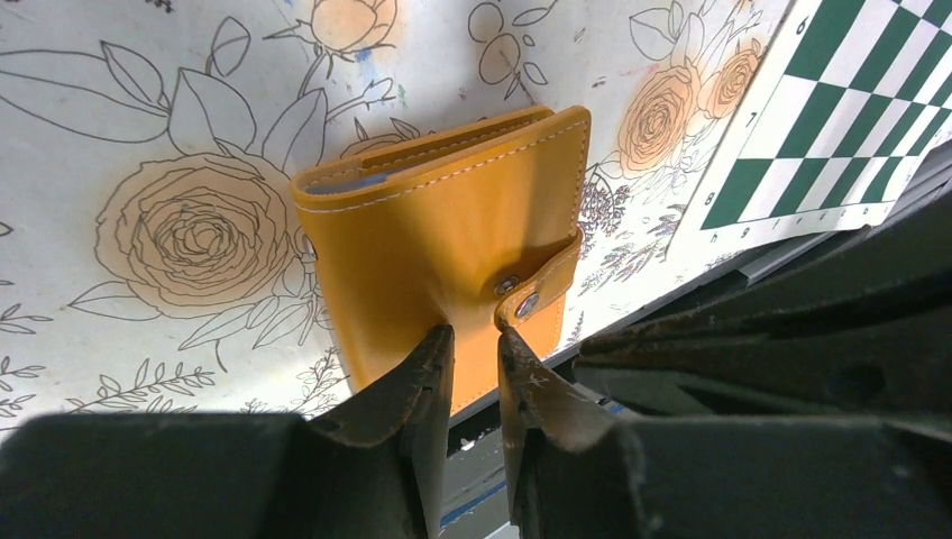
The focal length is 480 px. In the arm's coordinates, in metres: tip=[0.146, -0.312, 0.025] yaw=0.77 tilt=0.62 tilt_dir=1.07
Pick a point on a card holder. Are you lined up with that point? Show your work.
Card holder: pixel (438, 213)
Spot straight below the gripper: (466, 330)
Offset right in the image ≈ -0.009 m
Offset up in the image ≈ 0.047 m
Image right, in the arm's axes = (cos(yaw), sin(yaw)) = (cos(0.77), sin(0.77)) = (0.718, 0.696)
Image up, in the arm's axes = (-sin(yaw), cos(yaw)) = (-0.696, 0.718)
Move = offset right * image right + offset up * image up = -0.009 * (0.718, 0.696) + 0.047 * (-0.696, 0.718) = (-0.039, 0.027) m
Target = tip + move = (0.146, -0.312) + (-0.039, 0.027) = (0.107, -0.285) m
Length of the move = sqrt((-0.039)^2 + 0.027^2) = 0.047 m
Lined up (within 0.02 m)? 0.047 >= 0.02, so no
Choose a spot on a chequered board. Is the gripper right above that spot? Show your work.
Chequered board: pixel (841, 120)
Spot straight below the gripper: (466, 330)
Offset right in the image ≈ 0.248 m
Offset up in the image ≈ 0.007 m
Image right, in the arm's axes = (cos(yaw), sin(yaw)) = (cos(0.77), sin(0.77)) = (0.718, 0.696)
Image up, in the arm's axes = (-sin(yaw), cos(yaw)) = (-0.696, 0.718)
Move = offset right * image right + offset up * image up = 0.248 * (0.718, 0.696) + 0.007 * (-0.696, 0.718) = (0.173, 0.178) m
Target = tip + move = (0.146, -0.312) + (0.173, 0.178) = (0.319, -0.134) m
Length of the move = sqrt(0.173^2 + 0.178^2) = 0.248 m
Lined up (within 0.02 m)? 0.248 >= 0.02, so no
